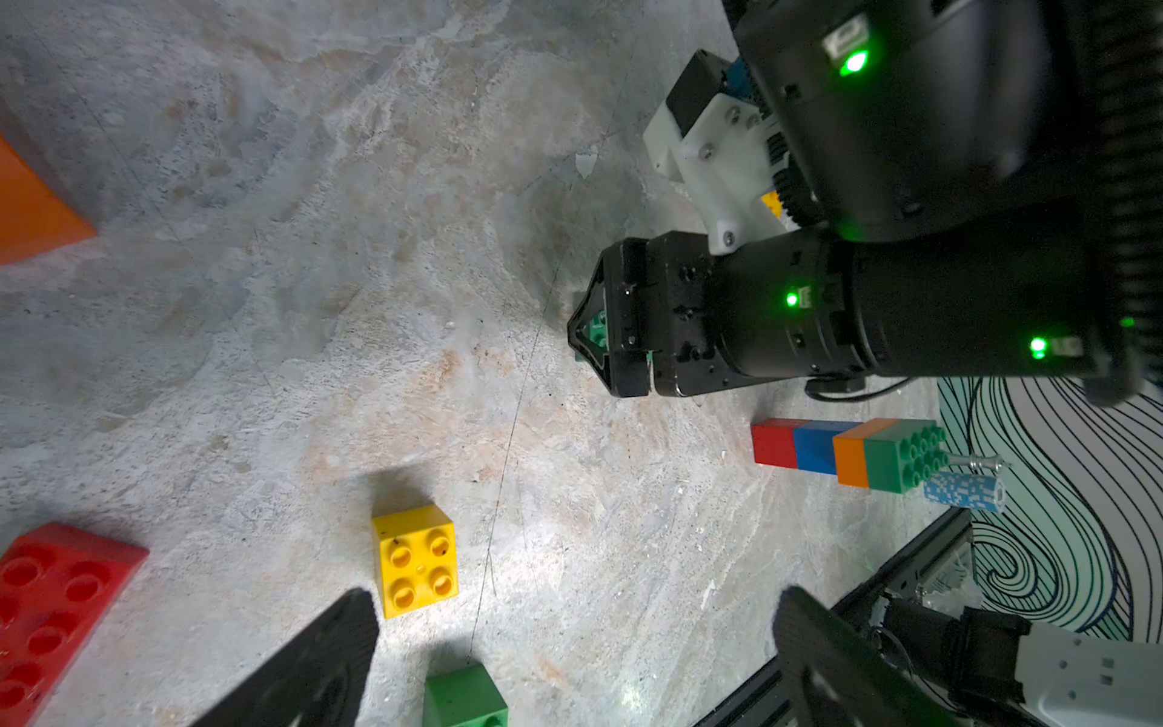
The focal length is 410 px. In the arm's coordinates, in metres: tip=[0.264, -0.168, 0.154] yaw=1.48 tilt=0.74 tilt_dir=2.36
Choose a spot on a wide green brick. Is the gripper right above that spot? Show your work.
Wide green brick: at (462, 698)
Where the gripper would land: (437, 491)
Error right in the picture ≈ 0.009 m
Error up in the picture ≈ -0.093 m
Picture right, in the arm's axes = (cos(yaw), sin(yaw)) = (cos(1.48), sin(1.48)) = (0.091, 0.996)
Picture up, in the arm's axes = (-sin(yaw), cos(yaw)) = (-0.996, 0.091)
Move = error right * picture right + error up * picture up = 0.009 * (0.091, 0.996) + (-0.093) * (-0.996, 0.091) = (0.093, 0.001) m
Goal = tip + move = (0.264, -0.168) + (0.093, 0.001) = (0.357, -0.167) m
Distance to move = sqrt(0.093^2 + 0.001^2) = 0.093 m
Lined up (within 0.02 m)? 0.093 >= 0.02, so no
